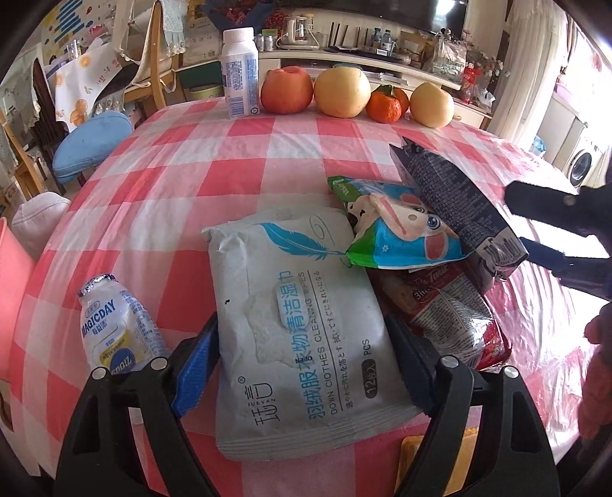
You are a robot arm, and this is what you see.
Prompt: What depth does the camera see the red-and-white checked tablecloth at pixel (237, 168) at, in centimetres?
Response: The depth is 20.6 centimetres.

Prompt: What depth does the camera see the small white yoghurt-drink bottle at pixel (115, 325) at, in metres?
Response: The camera is 0.093 metres from the small white yoghurt-drink bottle at pixel (115, 325).

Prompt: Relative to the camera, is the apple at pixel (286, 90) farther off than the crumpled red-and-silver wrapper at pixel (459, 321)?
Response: yep

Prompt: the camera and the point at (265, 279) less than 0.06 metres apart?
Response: nope

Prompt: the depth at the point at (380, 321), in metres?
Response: I'd say 0.101 metres.

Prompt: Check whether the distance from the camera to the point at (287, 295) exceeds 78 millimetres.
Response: yep

